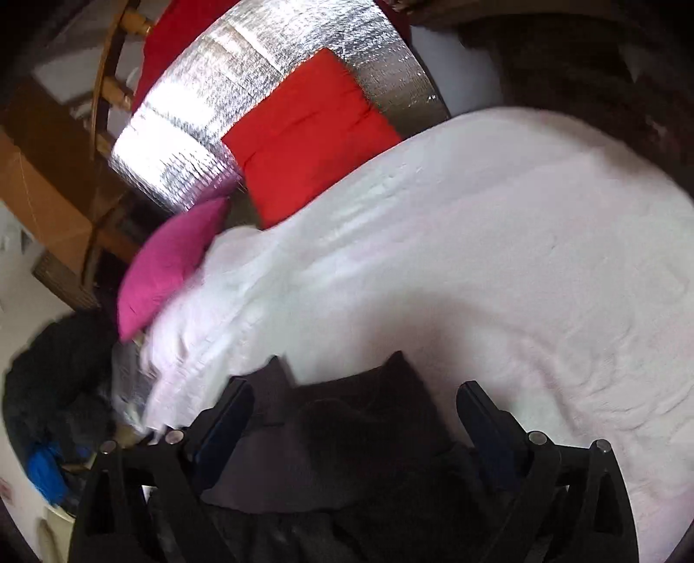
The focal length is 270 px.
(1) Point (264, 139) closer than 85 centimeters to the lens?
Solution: Yep.
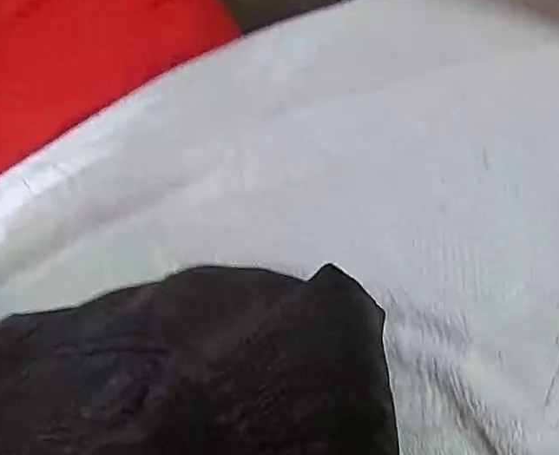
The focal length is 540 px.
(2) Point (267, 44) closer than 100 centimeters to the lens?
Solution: Yep.
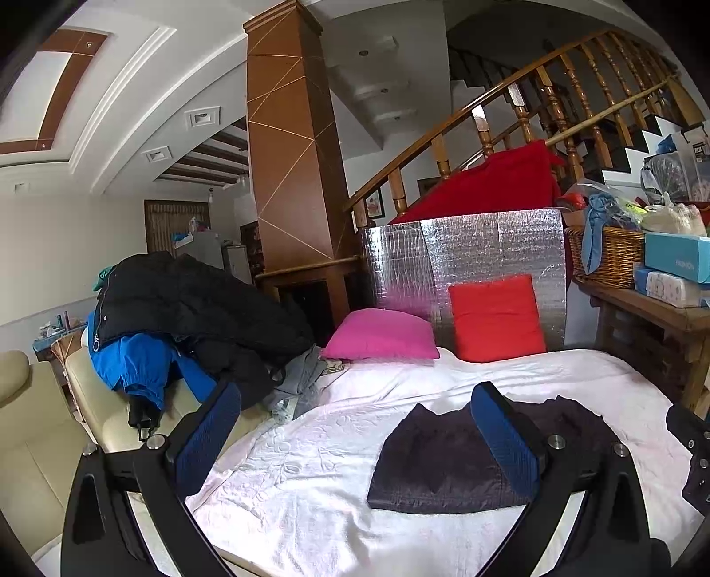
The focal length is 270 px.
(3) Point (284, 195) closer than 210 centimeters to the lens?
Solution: Yep.
